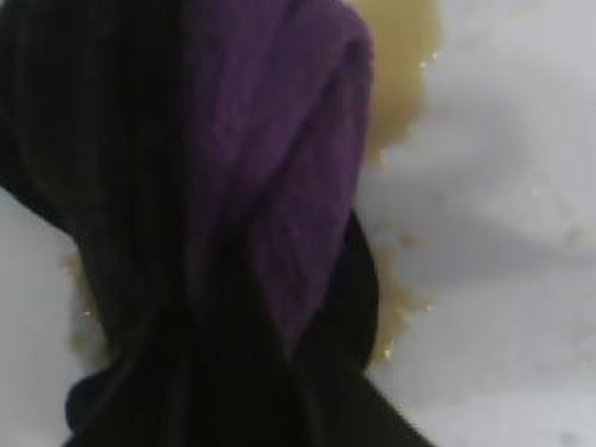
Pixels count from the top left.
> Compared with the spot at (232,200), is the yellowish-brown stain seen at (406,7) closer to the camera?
nope
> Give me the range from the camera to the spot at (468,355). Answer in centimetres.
14.8 cm
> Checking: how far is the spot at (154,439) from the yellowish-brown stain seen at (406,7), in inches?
3.5 in
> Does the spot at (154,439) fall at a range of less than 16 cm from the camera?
yep
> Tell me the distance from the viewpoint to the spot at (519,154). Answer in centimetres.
14.3 cm
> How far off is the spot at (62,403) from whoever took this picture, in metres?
0.157 m
